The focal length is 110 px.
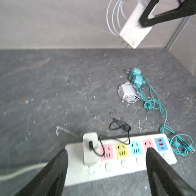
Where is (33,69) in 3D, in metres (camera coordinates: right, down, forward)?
(-0.251, -0.108, 0.451)

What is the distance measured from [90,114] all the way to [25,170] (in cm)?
20.4

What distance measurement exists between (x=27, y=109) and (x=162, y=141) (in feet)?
1.387

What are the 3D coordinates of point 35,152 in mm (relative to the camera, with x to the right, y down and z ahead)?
(-156, 128, 300)

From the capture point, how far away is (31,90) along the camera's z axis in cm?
39.6

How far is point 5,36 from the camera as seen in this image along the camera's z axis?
0.478 metres

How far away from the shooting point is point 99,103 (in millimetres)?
404

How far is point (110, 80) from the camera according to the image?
476 millimetres

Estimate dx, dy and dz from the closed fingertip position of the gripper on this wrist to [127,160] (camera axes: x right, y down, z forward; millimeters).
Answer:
(68, 103, 188)

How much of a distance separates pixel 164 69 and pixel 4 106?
0.717 meters

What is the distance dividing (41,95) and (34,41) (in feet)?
0.931

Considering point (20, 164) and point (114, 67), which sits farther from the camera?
point (114, 67)

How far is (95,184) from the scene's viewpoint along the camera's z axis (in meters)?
0.276

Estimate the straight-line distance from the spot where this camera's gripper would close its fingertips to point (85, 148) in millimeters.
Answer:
152

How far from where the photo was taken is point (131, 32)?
199 millimetres

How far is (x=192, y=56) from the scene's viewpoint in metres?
0.630

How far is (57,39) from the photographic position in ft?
1.763

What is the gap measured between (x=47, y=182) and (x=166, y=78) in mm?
631

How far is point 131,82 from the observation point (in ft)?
1.544

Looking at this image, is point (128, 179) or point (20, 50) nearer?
point (128, 179)

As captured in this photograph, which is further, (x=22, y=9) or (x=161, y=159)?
(x=22, y=9)

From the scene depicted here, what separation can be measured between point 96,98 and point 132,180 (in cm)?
25.4

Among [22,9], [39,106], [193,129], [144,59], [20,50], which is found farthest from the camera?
[144,59]

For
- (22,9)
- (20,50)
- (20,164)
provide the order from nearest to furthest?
1. (20,164)
2. (22,9)
3. (20,50)

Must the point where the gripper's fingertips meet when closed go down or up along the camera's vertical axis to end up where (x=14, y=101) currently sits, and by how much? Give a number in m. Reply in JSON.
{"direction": "up", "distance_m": 0.038}

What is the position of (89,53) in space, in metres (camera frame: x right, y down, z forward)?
(-0.041, -0.214, 0.559)

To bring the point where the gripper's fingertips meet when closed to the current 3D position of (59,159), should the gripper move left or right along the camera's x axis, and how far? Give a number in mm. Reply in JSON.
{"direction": "left", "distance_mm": 36}
